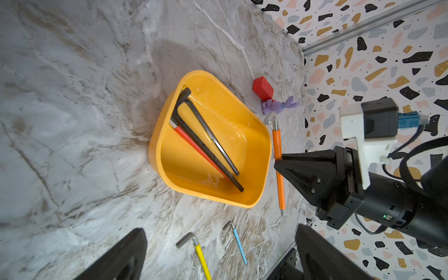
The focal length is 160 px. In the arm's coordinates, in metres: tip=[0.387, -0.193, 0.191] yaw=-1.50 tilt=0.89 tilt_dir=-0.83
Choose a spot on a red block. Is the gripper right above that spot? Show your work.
Red block: pixel (262, 88)
Spot straight below the gripper: (134, 187)
Error right in the image ≈ 0.274 m
Error up in the image ≈ 0.194 m
Image right, in the arm's axes = (cos(yaw), sin(yaw)) = (cos(-1.50), sin(-1.50)) = (0.071, -0.997)
Image up, in the arm's axes = (-sin(yaw), cos(yaw)) = (0.997, 0.071)
Move = error right × image right + error up × image up = 0.274 × (0.071, -0.997) + 0.194 × (0.997, 0.071) = (0.213, -0.259) m
Target = tip + move = (0.387, -0.193) + (0.213, -0.259) = (0.600, -0.452) m
Distance to move = √(0.213² + (-0.259)²) = 0.335 m
Lined up (within 0.02 m)? 0.335 ≥ 0.02, so no
